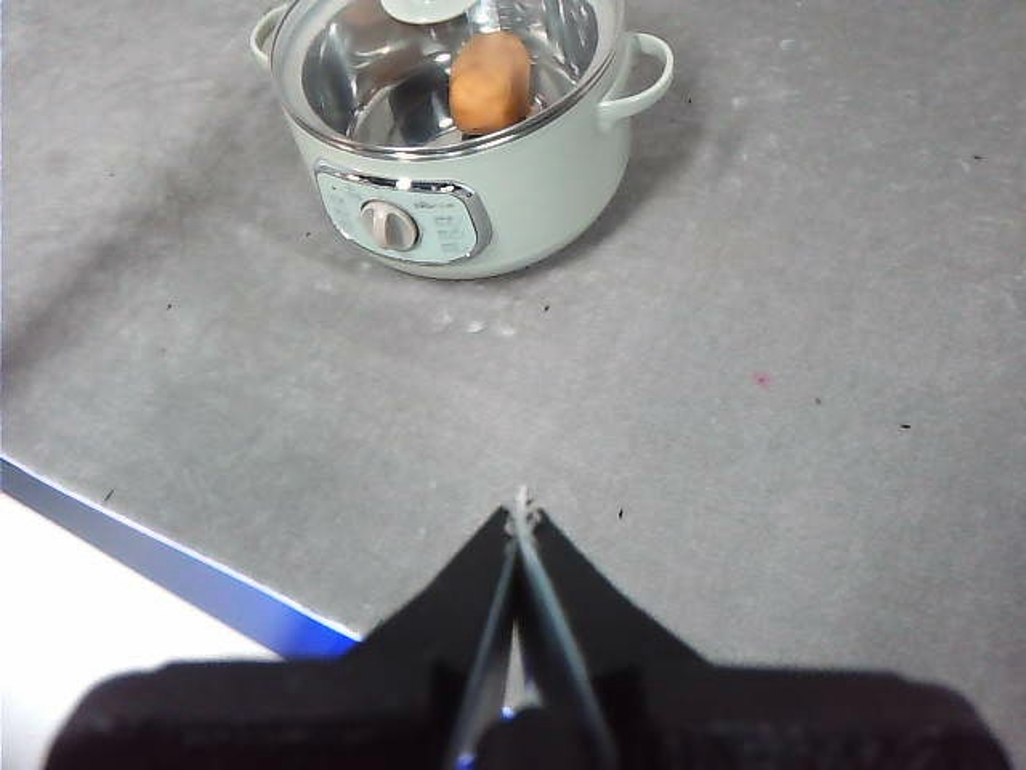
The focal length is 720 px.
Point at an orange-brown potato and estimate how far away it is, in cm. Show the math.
Pixel: (489, 82)
Opposite edges: (449, 83), (529, 83)
Size in the image = 529 - 449 = 80 px
True size: about 5.8 cm
Depth = focal length * true size / size in the image = 720 * 5.8 / 80 = 52.2 cm
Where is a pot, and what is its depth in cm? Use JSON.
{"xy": [467, 169], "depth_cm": 43.5}
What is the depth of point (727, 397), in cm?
47.6
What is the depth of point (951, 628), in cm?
39.3
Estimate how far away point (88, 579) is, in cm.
46.6
